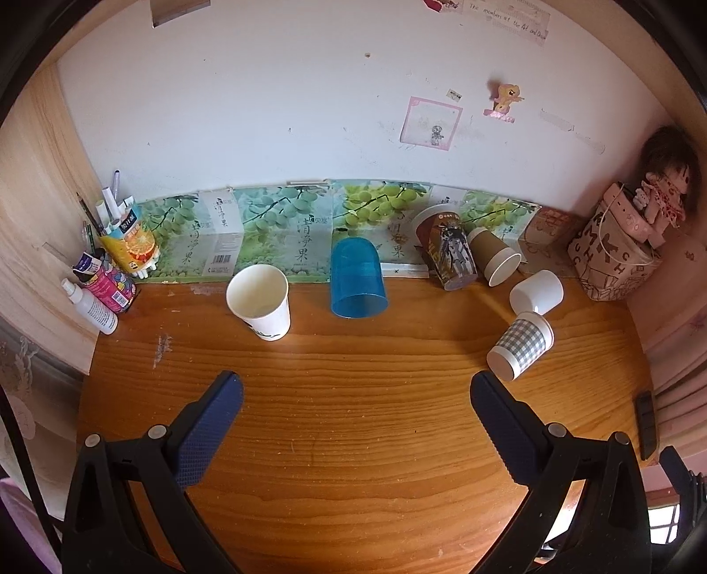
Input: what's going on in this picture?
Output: a gripper with two dark jaws is over a wooden desk with several cups on it, some of them tipped over, and pens and a doll off to the sides.
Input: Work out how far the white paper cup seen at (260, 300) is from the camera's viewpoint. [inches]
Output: 12.4 inches
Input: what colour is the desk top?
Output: it's an orangey brown wood colour.
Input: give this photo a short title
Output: gripper above a cluttered desk
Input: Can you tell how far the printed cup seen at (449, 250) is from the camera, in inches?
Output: 14.5 inches
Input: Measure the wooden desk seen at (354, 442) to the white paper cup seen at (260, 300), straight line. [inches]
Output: 8.0 inches
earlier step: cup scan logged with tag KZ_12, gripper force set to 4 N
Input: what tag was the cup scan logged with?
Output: KZ_12
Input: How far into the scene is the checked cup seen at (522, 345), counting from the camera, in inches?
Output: 11.7 inches
